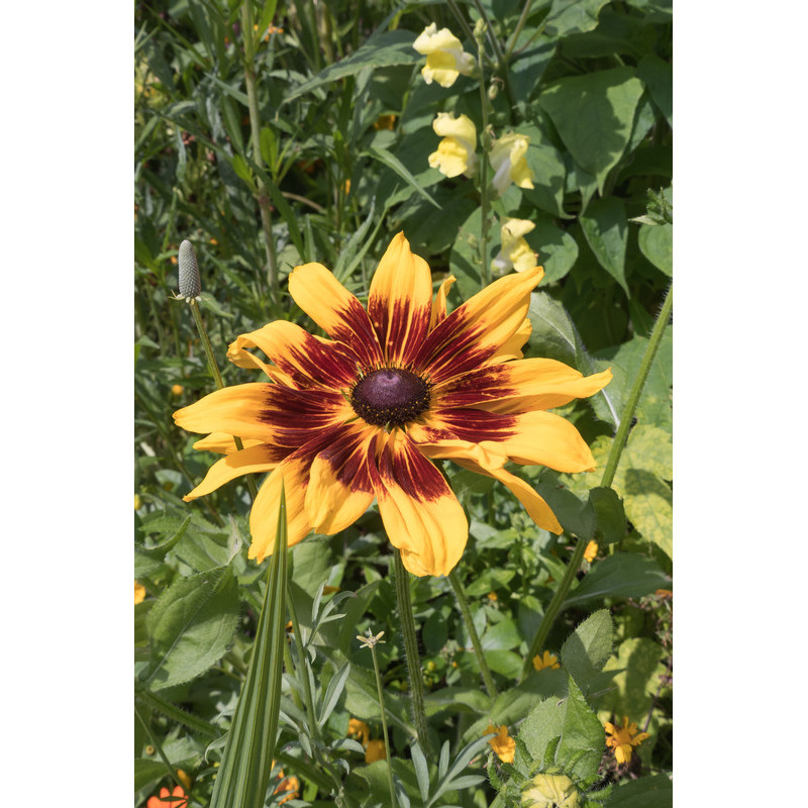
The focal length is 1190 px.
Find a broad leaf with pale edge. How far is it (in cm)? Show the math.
Position in the image: (192, 626)
Opposite edges: (155, 689), (226, 567)
Apparent span = √((226 − 155)² + (689 − 567)²) = 141 px
Actual span ≈ 4.2 cm
Depth = focal length × actual span ÷ apparent span = 1190 × 4.2 ÷ 141 = 35.4 cm
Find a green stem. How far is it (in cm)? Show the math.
Position in the image: (604, 481)
Opposite edges: (522, 678), (671, 287)
Apparent span = √((671 − 522)² + (678 − 287)²) = 418 px
Actual span ≈ 13.2 cm
Depth = focal length × actual span ÷ apparent span = 1190 × 13.2 ÷ 418 = 37.6 cm
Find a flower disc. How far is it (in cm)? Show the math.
Position in the image: (390, 397)
Opposite edges: (350, 400), (428, 393)
Apparent span = √((428 − 350)² + (400 − 393)²) = 78 px
Actual span ≈ 2.1 cm
Depth = focal length × actual span ÷ apparent span = 1190 × 2.1 ÷ 78 = 32.0 cm
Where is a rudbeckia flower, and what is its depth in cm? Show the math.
Position in the image: (392, 409)
Opposite edges: (195, 445), (610, 373)
Apparent span = √((610 − 195)² + (445 − 373)²) = 421 px
Actual span ≈ 11.2 cm
Depth = focal length × actual span ÷ apparent span = 1190 × 11.2 ÷ 421 = 31.7 cm
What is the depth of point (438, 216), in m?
0.555
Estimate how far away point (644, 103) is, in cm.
51.9
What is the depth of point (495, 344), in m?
0.321
